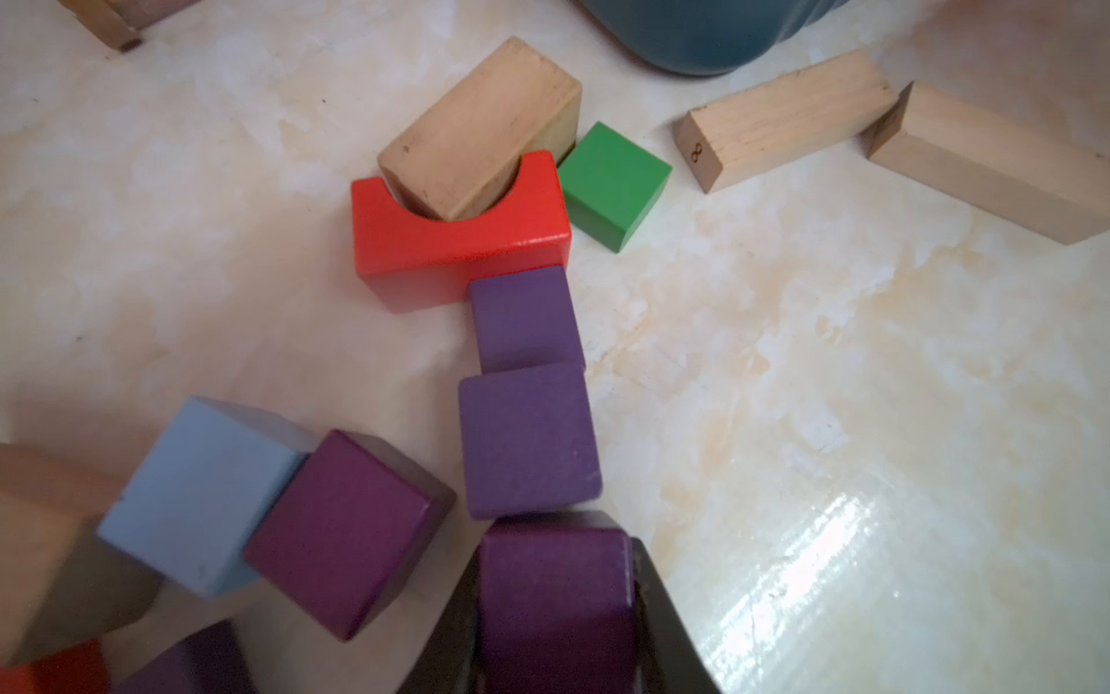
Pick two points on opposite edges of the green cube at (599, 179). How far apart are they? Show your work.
Actual size ≈ 3.2 cm
Edge pixels: (566, 157), (647, 212)
Size in pixels = √((647 − 566)² + (212 − 157)²) = 98 px
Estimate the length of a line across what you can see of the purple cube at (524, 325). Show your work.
Actual size ≈ 2.8 cm
Edge pixels: (477, 333), (574, 317)
Size in pixels = √((574 − 477)² + (333 − 317)²) = 98 px
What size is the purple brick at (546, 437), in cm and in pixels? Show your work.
Actual size ≈ 3.1 cm
Edge pixels: (463, 450), (593, 430)
Size in pixels = √((593 − 463)² + (450 − 430)²) = 132 px
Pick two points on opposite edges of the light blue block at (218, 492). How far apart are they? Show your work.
Actual size ≈ 2.9 cm
Edge pixels: (150, 453), (262, 518)
Size in pixels = √((262 − 150)² + (518 − 453)²) = 129 px
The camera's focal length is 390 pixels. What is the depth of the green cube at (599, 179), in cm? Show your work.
Depth = focal length × actual size / size in pixels = 390 × 3.2 / 98 = 12.7 cm
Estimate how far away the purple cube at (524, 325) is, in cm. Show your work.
Depth = focal length × actual size / size in pixels = 390 × 2.8 / 98 = 11.1 cm
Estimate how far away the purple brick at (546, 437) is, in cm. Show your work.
Depth = focal length × actual size / size in pixels = 390 × 3.1 / 132 = 9.2 cm
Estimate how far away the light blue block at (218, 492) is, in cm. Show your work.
Depth = focal length × actual size / size in pixels = 390 × 2.9 / 129 = 8.8 cm
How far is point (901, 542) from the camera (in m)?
0.112
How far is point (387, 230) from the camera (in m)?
0.105
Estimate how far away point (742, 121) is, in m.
0.134
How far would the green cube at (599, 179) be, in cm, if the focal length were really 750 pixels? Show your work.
Depth = focal length × actual size / size in pixels = 750 × 3.2 / 98 = 24.5 cm
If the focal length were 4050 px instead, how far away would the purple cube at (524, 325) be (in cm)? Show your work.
Depth = focal length × actual size / size in pixels = 4050 × 2.8 / 98 = 115.7 cm
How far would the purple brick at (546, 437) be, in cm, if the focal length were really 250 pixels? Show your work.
Depth = focal length × actual size / size in pixels = 250 × 3.1 / 132 = 5.9 cm
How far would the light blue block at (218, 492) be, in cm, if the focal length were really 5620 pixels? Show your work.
Depth = focal length × actual size / size in pixels = 5620 × 2.9 / 129 = 126.3 cm
